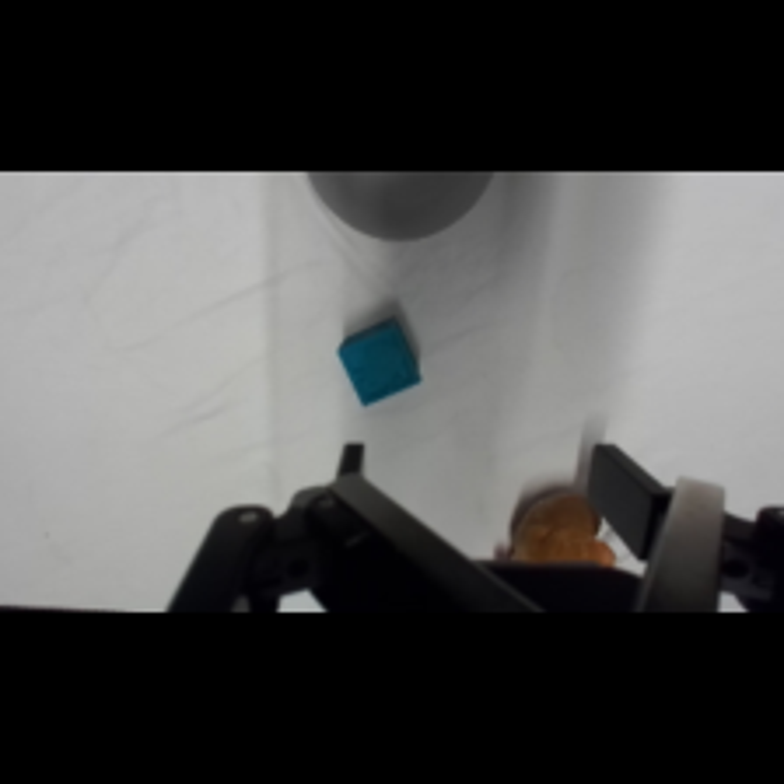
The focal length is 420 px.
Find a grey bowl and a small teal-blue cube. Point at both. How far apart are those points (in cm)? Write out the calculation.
Grey bowl: at (400, 197), depth ≈ 36.2 cm
Small teal-blue cube: at (379, 362), depth ≈ 36.0 cm
Offset in the image plane ≈ 14.2 cm
Depth offset = 36.2 − 36.0 = 0.2 cm
Straight-line distance = √(offset in the image plane² + depth offset²) = √(14.2² + 0.2²) = 14.2 cm
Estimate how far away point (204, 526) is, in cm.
45.9
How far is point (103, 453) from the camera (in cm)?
43.6
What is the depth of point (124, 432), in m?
0.430
